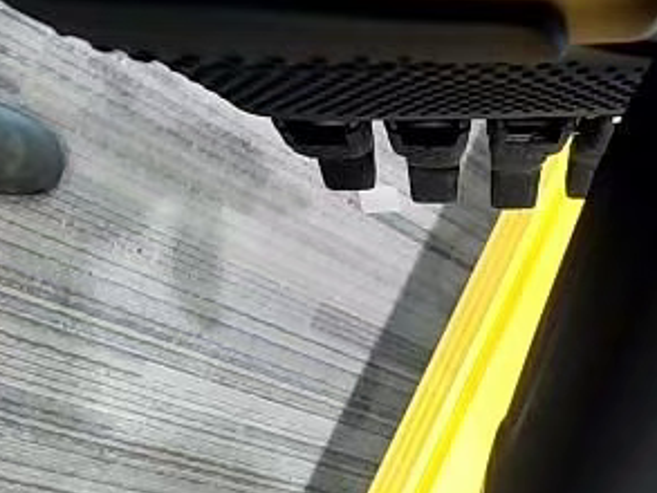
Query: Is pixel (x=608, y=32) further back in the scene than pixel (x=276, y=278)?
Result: no
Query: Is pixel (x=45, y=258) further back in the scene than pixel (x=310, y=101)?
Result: yes
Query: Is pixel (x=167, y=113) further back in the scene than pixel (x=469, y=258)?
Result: no
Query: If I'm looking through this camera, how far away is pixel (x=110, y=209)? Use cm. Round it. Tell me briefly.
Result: Looks like 60 cm.
